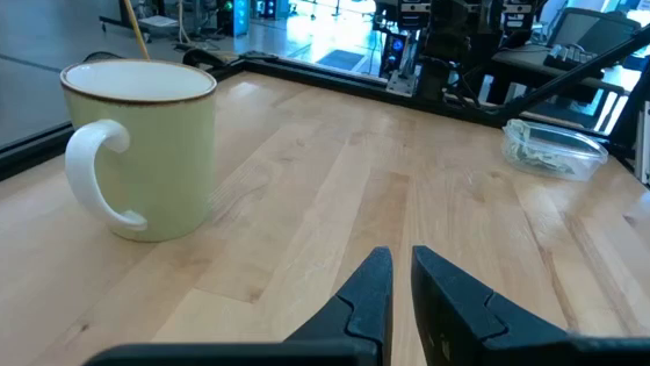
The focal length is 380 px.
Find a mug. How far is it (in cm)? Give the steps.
Pixel: (142, 148)
Edge pixels: (66, 147), (212, 153)
Span in pixels = √((212 - 66)² + (153 - 147)²) = 146 px
True span ≈ 9.7 cm
Depth = focal length · true span / span in pixels = 380 · 9.7 / 146 = 25.2 cm
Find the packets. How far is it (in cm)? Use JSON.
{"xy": [546, 153], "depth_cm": 56.1}
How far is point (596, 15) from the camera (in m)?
2.419
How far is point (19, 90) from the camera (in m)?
2.620
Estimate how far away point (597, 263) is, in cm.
39.3
